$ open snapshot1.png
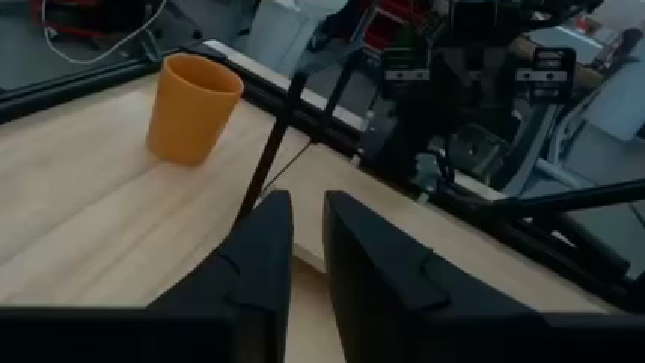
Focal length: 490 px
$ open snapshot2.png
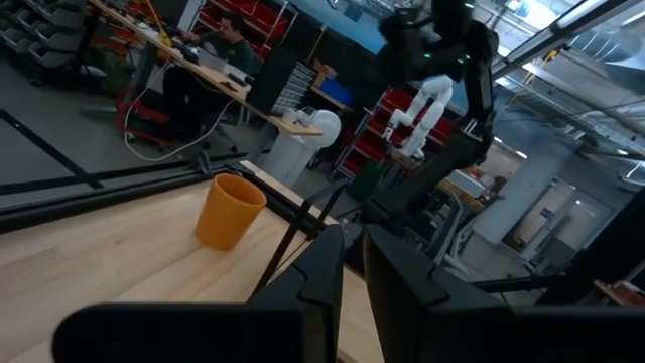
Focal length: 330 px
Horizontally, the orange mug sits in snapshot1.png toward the left.
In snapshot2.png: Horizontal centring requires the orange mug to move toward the right.
